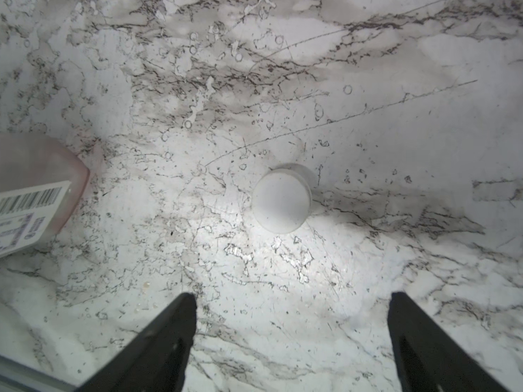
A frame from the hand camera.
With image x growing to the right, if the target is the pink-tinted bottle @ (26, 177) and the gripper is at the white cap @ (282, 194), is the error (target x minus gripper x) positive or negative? negative
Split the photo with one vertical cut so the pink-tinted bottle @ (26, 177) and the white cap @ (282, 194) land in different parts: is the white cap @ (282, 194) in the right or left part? right
